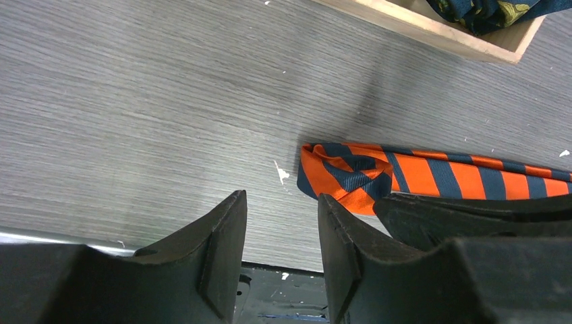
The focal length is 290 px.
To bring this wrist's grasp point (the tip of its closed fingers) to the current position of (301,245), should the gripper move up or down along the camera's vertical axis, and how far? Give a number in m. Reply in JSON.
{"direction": "down", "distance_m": 0.061}

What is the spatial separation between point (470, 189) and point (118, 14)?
312mm

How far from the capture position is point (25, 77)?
0.609 ft

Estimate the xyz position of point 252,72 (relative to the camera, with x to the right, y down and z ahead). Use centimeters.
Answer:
(-2.4, -6.5, 20.6)

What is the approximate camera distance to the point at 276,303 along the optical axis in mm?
312

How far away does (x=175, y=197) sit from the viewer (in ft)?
0.786

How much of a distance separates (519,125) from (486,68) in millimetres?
71

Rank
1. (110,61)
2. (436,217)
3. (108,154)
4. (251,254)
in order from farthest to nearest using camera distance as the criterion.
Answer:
(251,254)
(108,154)
(110,61)
(436,217)

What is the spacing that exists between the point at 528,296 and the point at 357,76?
0.678ft

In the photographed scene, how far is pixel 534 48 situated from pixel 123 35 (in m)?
0.307

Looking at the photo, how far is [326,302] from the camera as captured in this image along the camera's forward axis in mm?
324

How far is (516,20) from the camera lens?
0.563 feet

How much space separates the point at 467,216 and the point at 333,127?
0.393 ft

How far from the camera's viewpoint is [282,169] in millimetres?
244

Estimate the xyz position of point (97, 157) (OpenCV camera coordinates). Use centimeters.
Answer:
(-14.0, -0.5, 21.5)

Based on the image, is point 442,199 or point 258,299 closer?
point 442,199

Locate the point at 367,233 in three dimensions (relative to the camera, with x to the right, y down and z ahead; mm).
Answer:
(26, 22, 91)

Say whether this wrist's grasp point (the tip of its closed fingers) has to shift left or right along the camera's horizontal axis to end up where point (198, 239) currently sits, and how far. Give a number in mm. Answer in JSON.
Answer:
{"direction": "left", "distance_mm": 23}

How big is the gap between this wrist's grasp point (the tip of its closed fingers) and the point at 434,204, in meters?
0.087

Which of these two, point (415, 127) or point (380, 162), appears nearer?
point (380, 162)

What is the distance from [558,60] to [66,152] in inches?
15.50

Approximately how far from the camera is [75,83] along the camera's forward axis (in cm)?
19.2

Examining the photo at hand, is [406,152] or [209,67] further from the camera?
[406,152]

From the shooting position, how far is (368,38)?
20.8 centimetres

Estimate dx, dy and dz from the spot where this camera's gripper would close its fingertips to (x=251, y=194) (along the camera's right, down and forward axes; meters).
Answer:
(-0.027, 0.008, 0.100)

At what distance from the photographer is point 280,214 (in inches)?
10.36

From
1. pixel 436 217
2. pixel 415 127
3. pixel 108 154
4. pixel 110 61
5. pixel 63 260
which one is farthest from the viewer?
pixel 415 127
